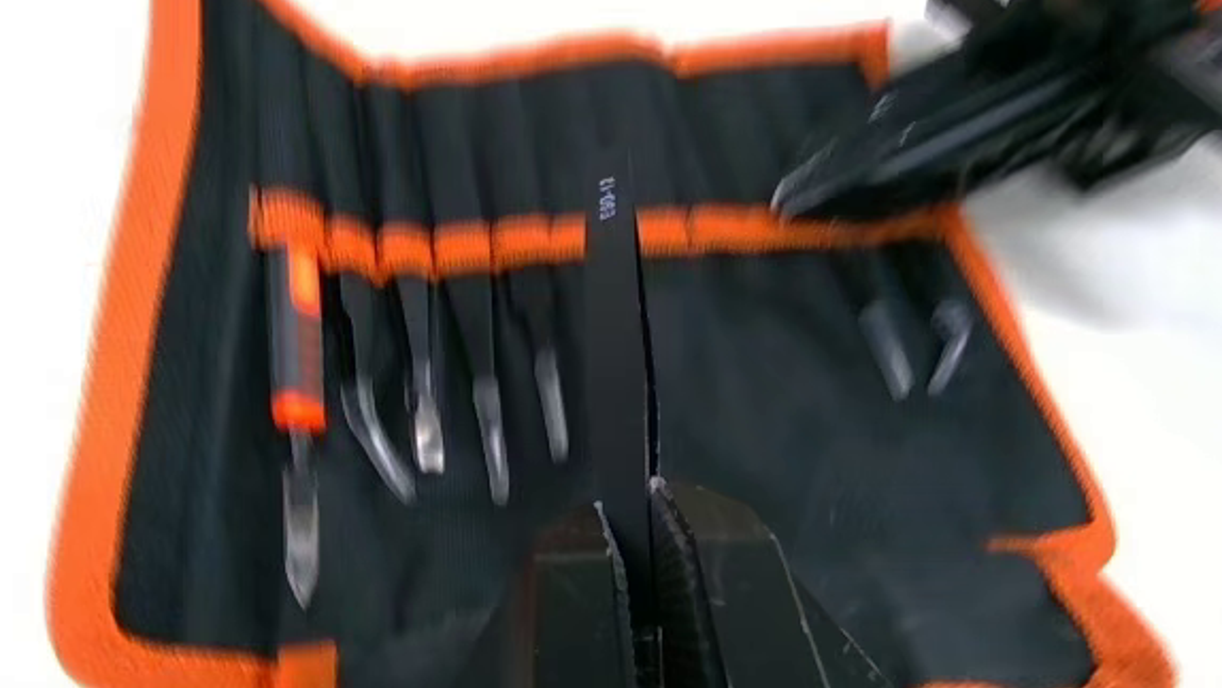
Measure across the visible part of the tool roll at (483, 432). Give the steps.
True size ≈ 20.8 cm
Opposite edges: (88, 375), (1110, 524)
Size in the image = sqrt((1110 - 88)^2 + (524 - 375)^2) = 1033 px
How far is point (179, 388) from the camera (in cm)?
15.7
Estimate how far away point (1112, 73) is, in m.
0.183
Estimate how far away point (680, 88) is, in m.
0.226
